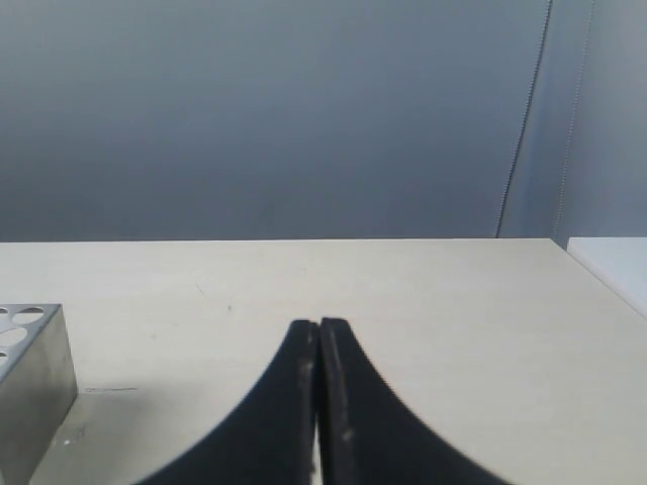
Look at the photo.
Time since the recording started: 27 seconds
Which one is closer to the lens, the spot at (223,446) or the spot at (507,344), in this image?
The spot at (223,446).
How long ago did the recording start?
27 seconds ago
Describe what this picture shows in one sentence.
A dark gripper points out over a mostly bare, pale tabletop, with a silver metal object with round holes at the left and a plain grey-blue backdrop behind.
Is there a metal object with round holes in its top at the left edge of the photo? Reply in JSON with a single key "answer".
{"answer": "yes"}
Does the spot at (550,385) lie farther from the camera than the spot at (359,72)?
No.
32 inches: is the rack located at (29,394) farther than that from the camera?
No.
Say the depth of the spot at (218,272).
24 inches.
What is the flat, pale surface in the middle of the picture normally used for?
It is normally used for setting things down on and working at.
